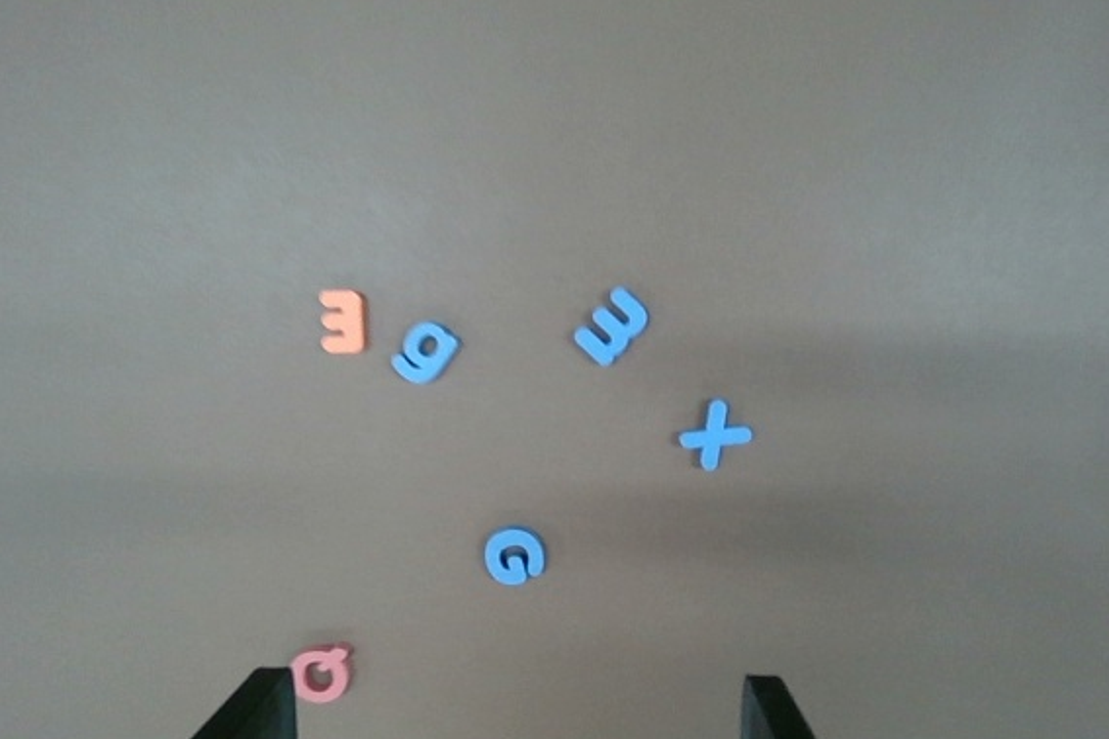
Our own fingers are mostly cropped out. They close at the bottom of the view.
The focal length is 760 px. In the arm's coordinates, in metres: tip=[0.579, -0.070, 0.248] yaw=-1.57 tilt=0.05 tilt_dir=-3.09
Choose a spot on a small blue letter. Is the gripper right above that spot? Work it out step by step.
Small blue letter: at (419, 362)
Spot straight below the gripper: (547, 473)
Offset right in the image ≈ -0.066 m
Offset up in the image ≈ 0.062 m
Image right, in the arm's axes = (cos(yaw), sin(yaw)) = (cos(-1.57), sin(-1.57)) = (0.001, -1.000)
Image up, in the arm's axes = (-sin(yaw), cos(yaw)) = (1.000, 0.001)
Move = offset right × image right + offset up × image up = -0.066 × (0.001, -1.000) + 0.062 × (1.000, 0.001) = (0.062, 0.066) m
Goal = tip + move = (0.579, -0.070) + (0.062, 0.066) = (0.641, -0.004) m
Distance to move = √(0.062² + 0.066²) = 0.091 m
Lined up (within 0.02 m)? 0.091 ≥ 0.02, so no
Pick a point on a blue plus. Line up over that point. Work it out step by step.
Blue plus: at (714, 434)
Spot straight below the gripper: (547, 473)
Offset right in the image ≈ 0.089 m
Offset up in the image ≈ 0.021 m
Image right, in the arm's axes = (cos(yaw), sin(yaw)) = (cos(-1.57), sin(-1.57)) = (0.001, -1.000)
Image up, in the arm's axes = (-sin(yaw), cos(yaw)) = (1.000, 0.001)
Move = offset right × image right + offset up × image up = 0.089 × (0.001, -1.000) + 0.021 × (1.000, 0.001) = (0.021, -0.089) m
Goal = tip + move = (0.579, -0.070) + (0.021, -0.089) = (0.600, -0.159) m
Distance to move = √(0.021² + (-0.089)²) = 0.091 m
Lined up to begin with (within 0.02 m)? 0.091 ≥ 0.02, so no
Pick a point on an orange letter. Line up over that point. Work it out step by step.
Orange letter: at (347, 319)
Spot straight below the gripper: (547, 473)
Offset right in the image ≈ -0.103 m
Offset up in the image ≈ 0.085 m
Image right, in the arm's axes = (cos(yaw), sin(yaw)) = (cos(-1.57), sin(-1.57)) = (0.001, -1.000)
Image up, in the arm's axes = (-sin(yaw), cos(yaw)) = (1.000, 0.001)
Move = offset right × image right + offset up × image up = -0.103 × (0.001, -1.000) + 0.085 × (1.000, 0.001) = (0.085, 0.103) m
Goal = tip + move = (0.579, -0.070) + (0.085, 0.103) = (0.664, 0.033) m
Distance to move = √(0.085² + 0.103²) = 0.134 m
Lined up to begin with (within 0.02 m)? 0.134 ≥ 0.02, so no
